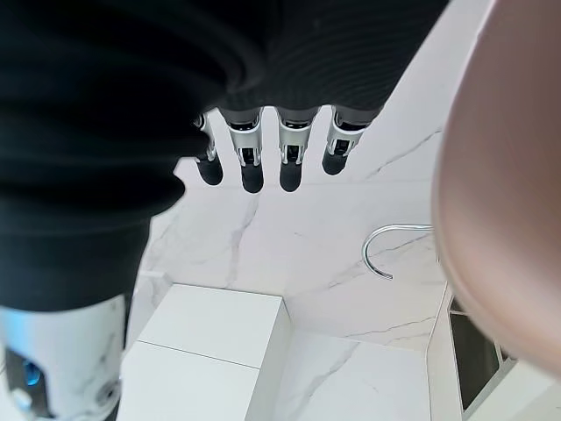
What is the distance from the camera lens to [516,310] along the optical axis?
8.0 centimetres

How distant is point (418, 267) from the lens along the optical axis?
1077 mm

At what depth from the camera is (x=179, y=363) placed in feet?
4.184

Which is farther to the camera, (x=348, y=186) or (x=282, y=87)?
(x=348, y=186)

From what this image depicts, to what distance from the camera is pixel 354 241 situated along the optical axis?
1.078 metres

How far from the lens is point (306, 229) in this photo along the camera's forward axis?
1.107 m

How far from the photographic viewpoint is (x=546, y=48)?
0.071 meters

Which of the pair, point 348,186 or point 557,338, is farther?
point 348,186

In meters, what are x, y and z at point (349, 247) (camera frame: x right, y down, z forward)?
(0.327, 0.088, 1.111)

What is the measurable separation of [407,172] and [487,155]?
0.832 meters

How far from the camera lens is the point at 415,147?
0.765 meters

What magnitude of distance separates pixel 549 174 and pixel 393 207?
0.900 m

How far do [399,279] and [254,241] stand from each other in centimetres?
63.8

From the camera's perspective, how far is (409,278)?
3.729ft

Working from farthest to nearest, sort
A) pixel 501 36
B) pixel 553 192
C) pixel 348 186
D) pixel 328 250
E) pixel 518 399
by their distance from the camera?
1. pixel 328 250
2. pixel 348 186
3. pixel 518 399
4. pixel 553 192
5. pixel 501 36

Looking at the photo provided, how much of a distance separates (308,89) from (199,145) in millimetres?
34

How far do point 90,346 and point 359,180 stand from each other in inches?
35.55

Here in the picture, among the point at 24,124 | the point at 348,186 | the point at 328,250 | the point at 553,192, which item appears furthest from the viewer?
the point at 328,250

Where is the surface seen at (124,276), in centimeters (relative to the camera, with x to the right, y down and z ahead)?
(-3.4, 1.2, 6.5)

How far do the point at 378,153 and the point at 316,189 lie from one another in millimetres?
228

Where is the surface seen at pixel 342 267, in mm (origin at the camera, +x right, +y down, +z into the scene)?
(325, 184, 1208)

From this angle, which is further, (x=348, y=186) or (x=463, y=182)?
(x=348, y=186)

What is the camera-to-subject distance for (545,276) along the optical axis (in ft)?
0.279
